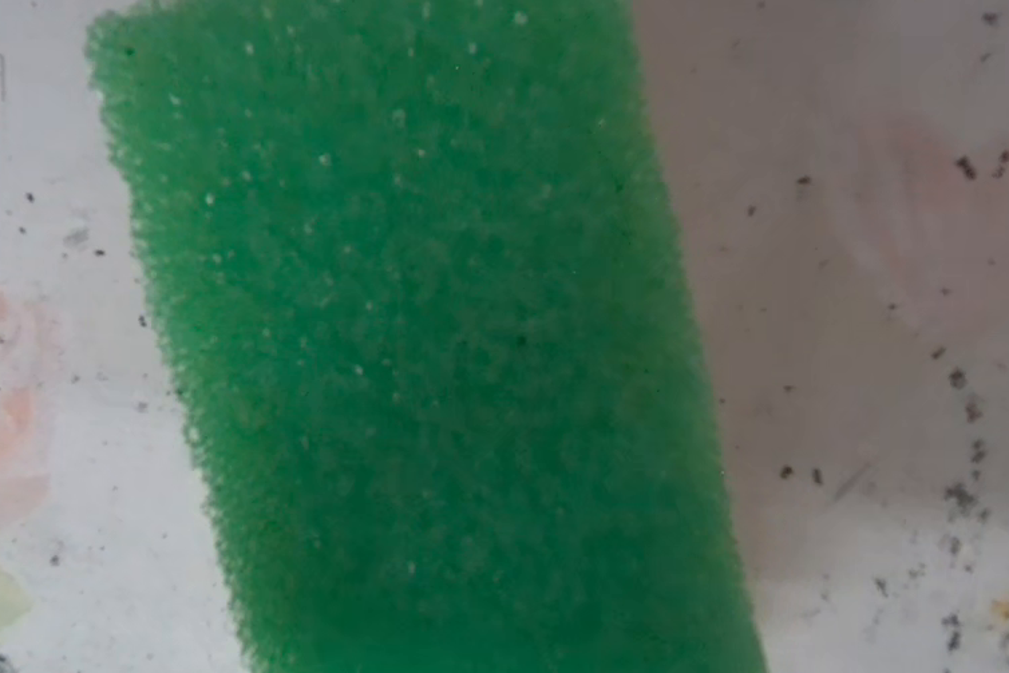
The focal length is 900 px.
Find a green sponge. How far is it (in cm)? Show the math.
Location: (380, 141)
Edges: (192, 437), (695, 333)
Apparent size = sqrt((695 - 192)**2 + (437 - 333)**2) = 514 px
Physical size ~ 6.6 cm
Depth = focal length * physical size / apparent size = 900 * 6.6 / 514 = 11.6 cm
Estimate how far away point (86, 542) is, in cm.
16.8
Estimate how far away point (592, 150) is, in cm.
11.0
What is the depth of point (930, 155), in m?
0.14
